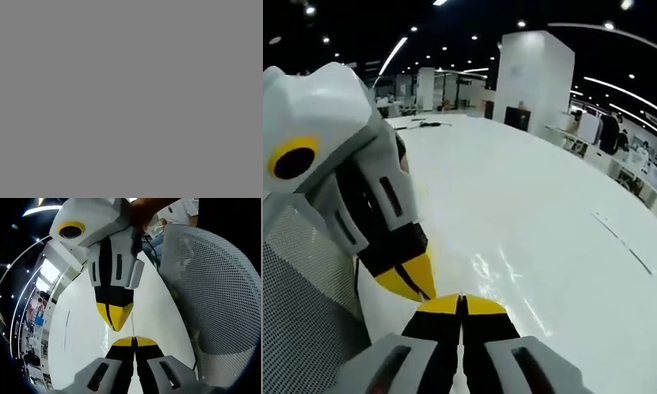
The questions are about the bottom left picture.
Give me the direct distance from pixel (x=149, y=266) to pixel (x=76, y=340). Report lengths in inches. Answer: approximately 18.1 inches
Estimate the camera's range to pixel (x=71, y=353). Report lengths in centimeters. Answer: approximately 27.2 centimeters
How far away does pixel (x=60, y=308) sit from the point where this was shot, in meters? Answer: approximately 0.652 meters
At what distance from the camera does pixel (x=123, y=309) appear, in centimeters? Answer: approximately 9.9 centimeters
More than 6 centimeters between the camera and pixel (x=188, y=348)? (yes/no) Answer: yes
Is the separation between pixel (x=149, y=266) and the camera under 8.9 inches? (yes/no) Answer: no
